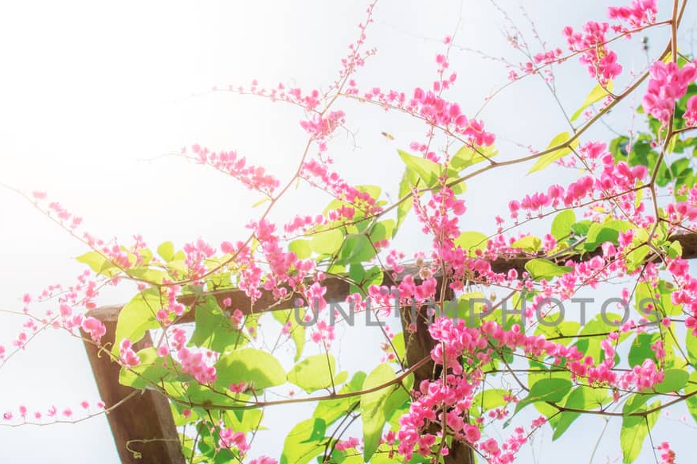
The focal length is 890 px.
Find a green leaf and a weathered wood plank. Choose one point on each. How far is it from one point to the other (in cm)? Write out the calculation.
Green leaf: pixel (376, 406), depth: about 117.1 cm
Weathered wood plank: pixel (141, 443), depth: about 123.5 cm
Offset in the image plane: about 33.8 cm
Depth offset = 123.5 - 117.1 = 6.4 cm
Total distance = sqrt(offset in the image plane^2 + depth offset^2) = sqrt(33.8^2 + 6.4^2) = 34.4 cm
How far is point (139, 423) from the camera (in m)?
1.230
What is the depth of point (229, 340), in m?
1.180
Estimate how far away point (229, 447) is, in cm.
121.9
